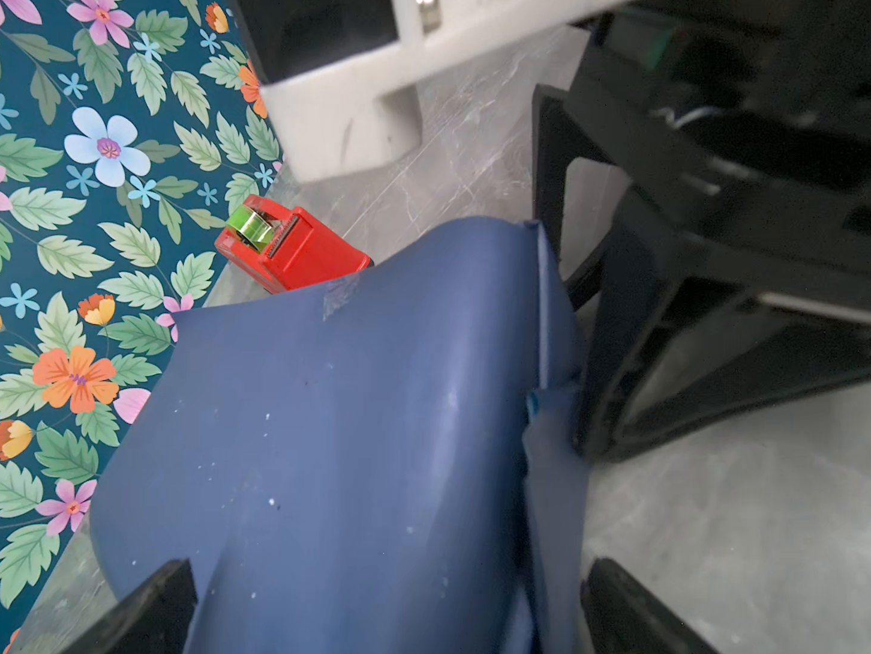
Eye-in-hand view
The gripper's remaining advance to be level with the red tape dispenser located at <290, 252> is 0.20 m.
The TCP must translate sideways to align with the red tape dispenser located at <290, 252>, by 0.06 m to the left.
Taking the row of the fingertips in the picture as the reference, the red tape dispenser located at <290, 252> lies above it.
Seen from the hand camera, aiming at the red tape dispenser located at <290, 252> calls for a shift up.
